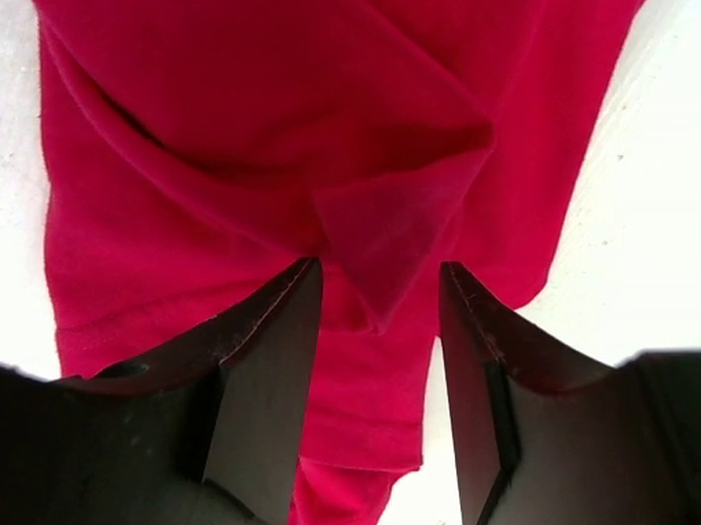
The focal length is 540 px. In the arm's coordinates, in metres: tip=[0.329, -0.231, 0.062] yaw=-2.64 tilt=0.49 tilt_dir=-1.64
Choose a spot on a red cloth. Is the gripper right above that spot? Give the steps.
Red cloth: pixel (348, 68)
Where the gripper would land: (372, 255)
Offset right in the image ≈ -0.003 m
Offset up in the image ≈ 0.052 m
Image right, in the arm's axes = (cos(yaw), sin(yaw)) = (cos(-2.64), sin(-2.64)) = (-0.877, -0.481)
Image up, in the arm's axes = (-sin(yaw), cos(yaw)) = (0.481, -0.877)
Move = offset right * image right + offset up * image up = -0.003 * (-0.877, -0.481) + 0.052 * (0.481, -0.877) = (0.028, -0.044) m
Goal = tip + move = (0.329, -0.231) + (0.028, -0.044) = (0.357, -0.275) m
Length of the move = sqrt(0.028^2 + (-0.044)^2) = 0.052 m
Lined up (within 0.02 m)? 0.052 >= 0.02, so no
